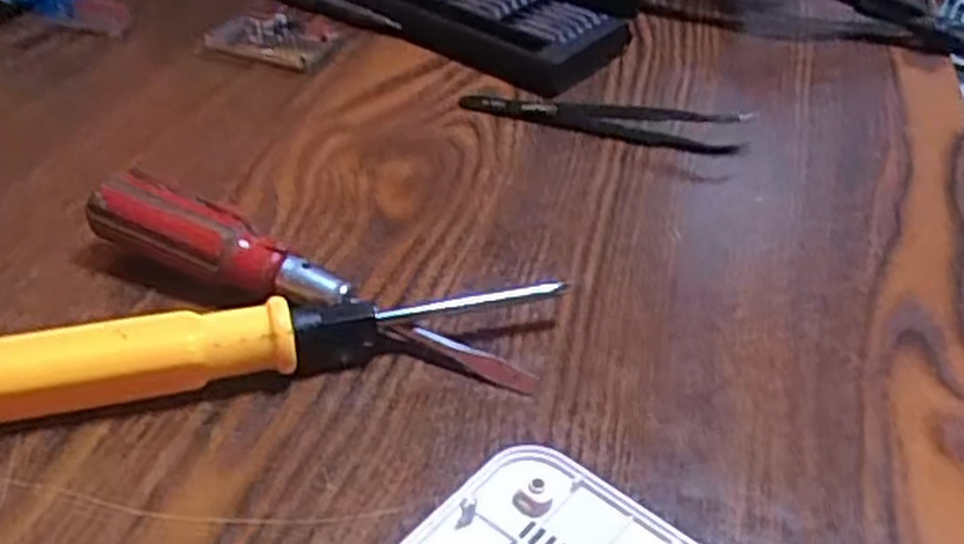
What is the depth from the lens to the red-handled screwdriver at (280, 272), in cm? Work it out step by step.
Opposite edges: (88, 197), (538, 381)
Physical span across the line of sight ≈ 13.7 cm
Span in the image = sqrt((538 - 88)^2 + (381 - 197)^2) = 486 px
Focal length ≈ 920 px
Distance from the camera = focal length * physical span / span in the image = 920 * 13.7 / 486 = 25.9 cm
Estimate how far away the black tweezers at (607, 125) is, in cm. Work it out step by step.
Opposite edges: (459, 98), (749, 120)
Physical span across the line of sight ≈ 11.4 cm
Span in the image = sqrt((749 - 459)^2 + (120 - 98)^2) = 291 px
Distance from the camera = focal length * physical span / span in the image = 920 * 11.4 / 291 = 36.0 cm
